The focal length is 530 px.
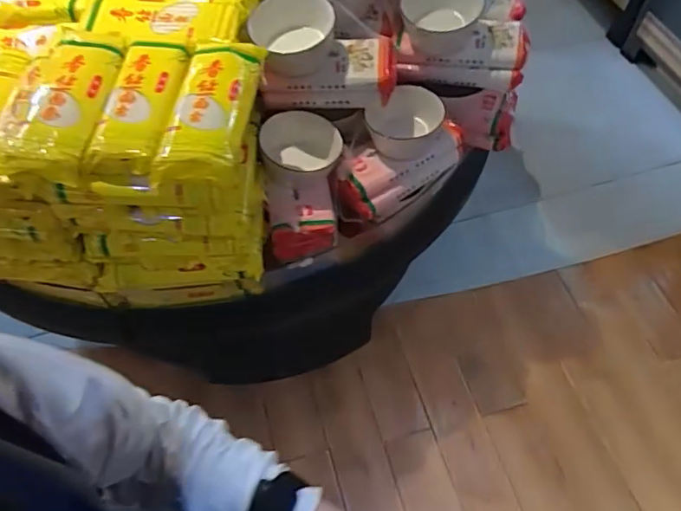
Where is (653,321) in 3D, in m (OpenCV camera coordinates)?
(1.073, 0.227, 1.813)

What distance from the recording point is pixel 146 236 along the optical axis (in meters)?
0.855

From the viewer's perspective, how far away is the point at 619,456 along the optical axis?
1.559 meters

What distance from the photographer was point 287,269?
102.3cm

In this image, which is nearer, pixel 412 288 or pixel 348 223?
pixel 348 223

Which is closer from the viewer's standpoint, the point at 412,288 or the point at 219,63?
the point at 219,63

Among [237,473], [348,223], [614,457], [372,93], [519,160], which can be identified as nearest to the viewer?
[237,473]

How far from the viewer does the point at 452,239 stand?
6.585ft

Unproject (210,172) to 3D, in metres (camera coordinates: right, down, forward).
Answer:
(-0.178, -0.113, 0.724)

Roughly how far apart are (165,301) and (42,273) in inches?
8.66

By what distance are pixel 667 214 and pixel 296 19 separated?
1.818m

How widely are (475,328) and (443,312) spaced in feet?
0.400

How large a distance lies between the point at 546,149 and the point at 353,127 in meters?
1.464

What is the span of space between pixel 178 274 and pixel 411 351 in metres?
0.975

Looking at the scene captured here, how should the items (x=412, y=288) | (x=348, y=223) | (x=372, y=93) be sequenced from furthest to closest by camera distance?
1. (x=412, y=288)
2. (x=348, y=223)
3. (x=372, y=93)

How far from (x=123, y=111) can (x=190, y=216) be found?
0.176m

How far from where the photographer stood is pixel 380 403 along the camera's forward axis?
1661mm

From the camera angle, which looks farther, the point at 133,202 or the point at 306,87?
the point at 306,87

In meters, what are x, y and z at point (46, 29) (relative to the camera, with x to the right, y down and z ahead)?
(-0.530, -0.407, 0.954)

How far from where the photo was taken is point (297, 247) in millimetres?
984

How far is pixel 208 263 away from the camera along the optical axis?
0.907m

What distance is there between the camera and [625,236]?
2.075 m

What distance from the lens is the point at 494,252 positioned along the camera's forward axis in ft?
6.679
